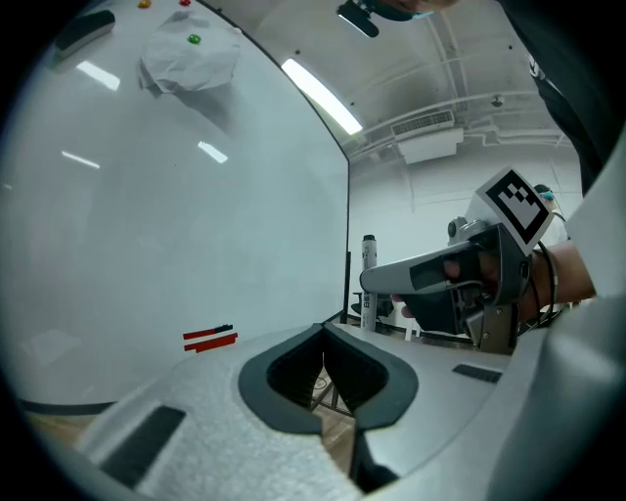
Checking the marker located at x=369, y=256 against pixel x=426, y=160, the one with less depth is the marker located at x=369, y=256.
For pixel x=405, y=278 versus pixel x=230, y=240, closer to the camera is pixel x=405, y=278.
The Euclidean distance from pixel x=333, y=181 to the marker located at x=369, y=256 measures 59.5 cm.
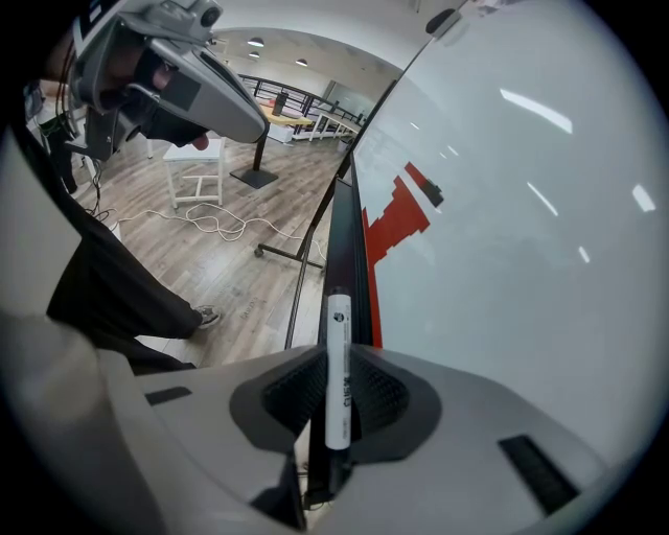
Checking pixel x=239, y=247 against pixel x=475, y=245, the one with less depth is pixel x=475, y=245.
For the whiteboard marker located at x=337, y=365 versus the tray ledge located at x=353, y=260, closer to the camera is the whiteboard marker.
The Euclidean distance from the tray ledge located at x=353, y=260 to pixel x=407, y=288 measures 8.2 cm.
